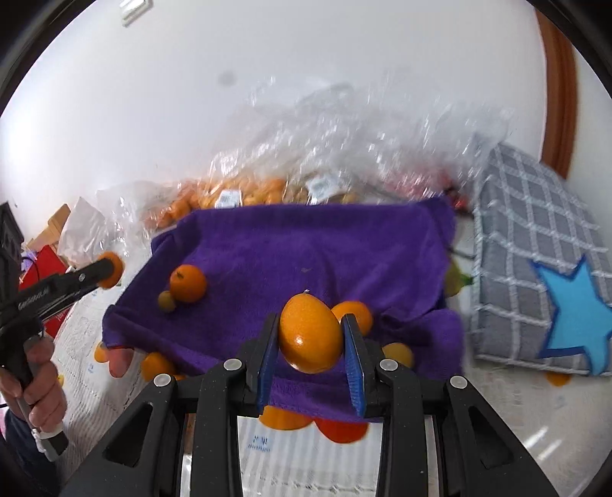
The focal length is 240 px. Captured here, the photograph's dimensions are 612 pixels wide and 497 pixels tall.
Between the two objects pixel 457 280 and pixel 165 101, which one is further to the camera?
pixel 165 101

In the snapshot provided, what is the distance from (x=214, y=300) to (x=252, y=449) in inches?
5.99

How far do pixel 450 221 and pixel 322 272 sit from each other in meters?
0.150

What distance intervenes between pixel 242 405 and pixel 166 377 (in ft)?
0.093

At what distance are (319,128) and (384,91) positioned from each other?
131mm

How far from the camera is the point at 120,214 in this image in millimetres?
332

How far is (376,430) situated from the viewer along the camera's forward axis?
12.4cm

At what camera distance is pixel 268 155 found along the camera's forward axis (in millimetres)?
359

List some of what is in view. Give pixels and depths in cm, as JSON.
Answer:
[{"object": "oval orange fruit", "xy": [311, 333], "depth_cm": 9.6}, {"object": "small greenish fruit", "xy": [167, 301], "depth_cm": 21.7}, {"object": "purple towel", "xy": [306, 249], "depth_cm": 26.3}]

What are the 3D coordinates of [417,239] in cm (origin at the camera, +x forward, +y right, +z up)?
(22.4, 11.0, 2.1)

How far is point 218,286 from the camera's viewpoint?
0.803 ft

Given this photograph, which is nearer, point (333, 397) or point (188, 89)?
point (333, 397)

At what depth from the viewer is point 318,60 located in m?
0.278

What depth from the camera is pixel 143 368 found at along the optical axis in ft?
0.506

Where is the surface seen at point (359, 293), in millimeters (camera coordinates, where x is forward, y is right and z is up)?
(204, 44, -30)

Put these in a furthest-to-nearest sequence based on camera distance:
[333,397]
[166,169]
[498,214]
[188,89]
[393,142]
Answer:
1. [166,169]
2. [188,89]
3. [393,142]
4. [498,214]
5. [333,397]

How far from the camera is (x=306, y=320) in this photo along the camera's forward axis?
0.331 ft

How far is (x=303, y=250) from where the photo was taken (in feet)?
0.861
